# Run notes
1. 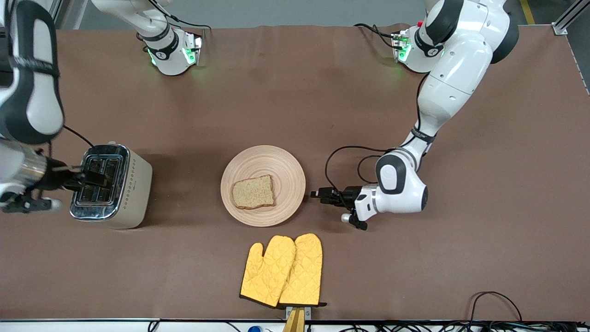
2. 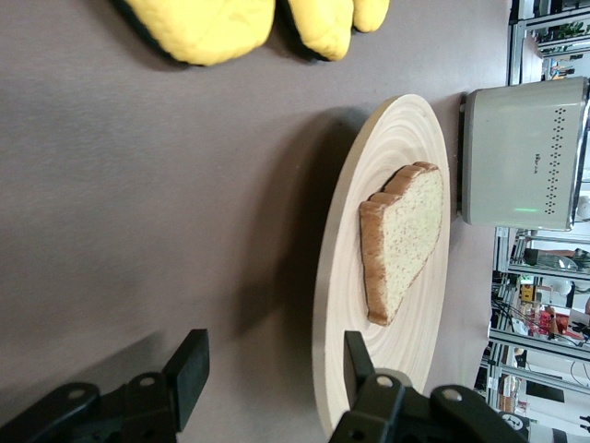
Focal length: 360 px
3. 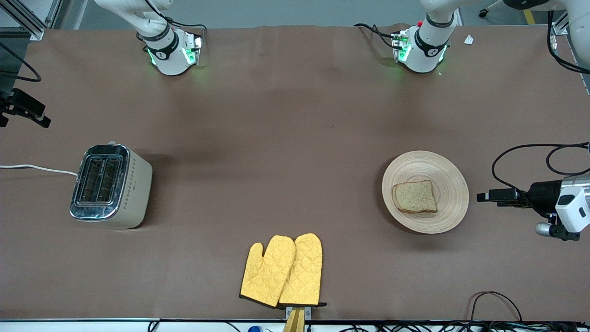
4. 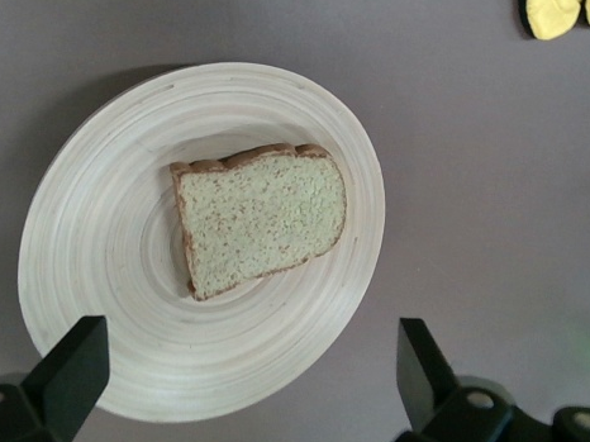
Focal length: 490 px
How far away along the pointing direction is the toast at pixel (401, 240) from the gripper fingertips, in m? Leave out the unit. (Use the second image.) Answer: 0.118
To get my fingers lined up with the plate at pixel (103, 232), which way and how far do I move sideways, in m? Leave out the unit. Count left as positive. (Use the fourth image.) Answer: +0.121
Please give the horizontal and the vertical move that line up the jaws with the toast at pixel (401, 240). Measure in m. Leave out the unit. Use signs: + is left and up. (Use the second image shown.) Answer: (-0.091, +0.040)
